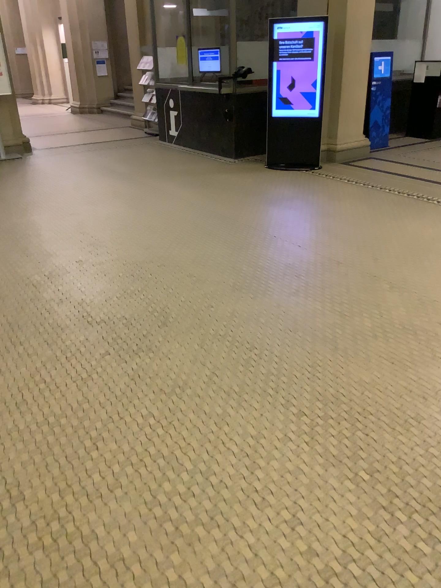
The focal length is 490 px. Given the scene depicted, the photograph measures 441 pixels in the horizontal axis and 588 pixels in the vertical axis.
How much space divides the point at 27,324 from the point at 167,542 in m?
1.80

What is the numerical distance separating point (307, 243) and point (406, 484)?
101 inches

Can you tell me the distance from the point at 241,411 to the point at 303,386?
355mm

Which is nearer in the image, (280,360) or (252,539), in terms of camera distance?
(252,539)

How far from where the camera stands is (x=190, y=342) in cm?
274

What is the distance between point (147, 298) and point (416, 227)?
2.64m

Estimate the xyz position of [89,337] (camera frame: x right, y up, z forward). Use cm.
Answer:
(-75, -29, 281)

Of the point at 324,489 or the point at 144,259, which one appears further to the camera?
the point at 144,259

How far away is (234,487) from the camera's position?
5.91ft

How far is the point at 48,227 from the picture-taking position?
4625 millimetres

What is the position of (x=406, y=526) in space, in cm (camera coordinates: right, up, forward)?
(63, -80, 164)

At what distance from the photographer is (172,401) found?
2268 mm

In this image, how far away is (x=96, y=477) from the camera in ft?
6.09

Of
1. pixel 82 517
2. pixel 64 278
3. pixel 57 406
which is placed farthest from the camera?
pixel 64 278

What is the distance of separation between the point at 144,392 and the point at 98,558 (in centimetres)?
86

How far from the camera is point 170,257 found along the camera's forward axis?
12.7 feet

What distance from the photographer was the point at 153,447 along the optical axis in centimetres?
199

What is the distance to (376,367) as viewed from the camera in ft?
8.10

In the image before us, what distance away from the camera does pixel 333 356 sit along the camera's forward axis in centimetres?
258

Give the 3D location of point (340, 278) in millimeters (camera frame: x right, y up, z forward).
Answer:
(859, 69, 3477)

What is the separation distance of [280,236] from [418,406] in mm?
2325

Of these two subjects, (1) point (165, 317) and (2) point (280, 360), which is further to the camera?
(1) point (165, 317)

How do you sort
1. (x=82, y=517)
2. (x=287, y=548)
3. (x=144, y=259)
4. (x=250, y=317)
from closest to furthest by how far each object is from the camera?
(x=287, y=548) → (x=82, y=517) → (x=250, y=317) → (x=144, y=259)
